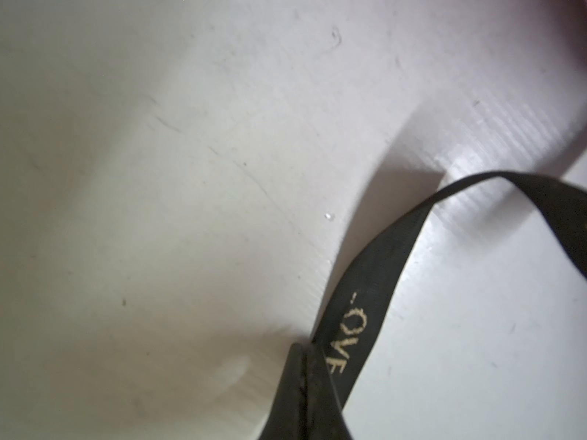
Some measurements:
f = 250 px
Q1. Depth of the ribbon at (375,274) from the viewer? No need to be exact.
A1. 9cm

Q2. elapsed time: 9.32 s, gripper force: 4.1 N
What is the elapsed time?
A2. 9.32 s

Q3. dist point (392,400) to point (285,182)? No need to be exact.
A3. 10cm

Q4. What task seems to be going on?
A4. Gripping a strip of fabric

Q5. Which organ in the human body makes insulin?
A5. The pancreas

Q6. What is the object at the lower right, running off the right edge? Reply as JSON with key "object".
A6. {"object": "black ribbon"}

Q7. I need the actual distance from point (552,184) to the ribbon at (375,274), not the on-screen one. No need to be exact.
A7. 6cm

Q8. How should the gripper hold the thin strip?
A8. Pinch it gently but firmly

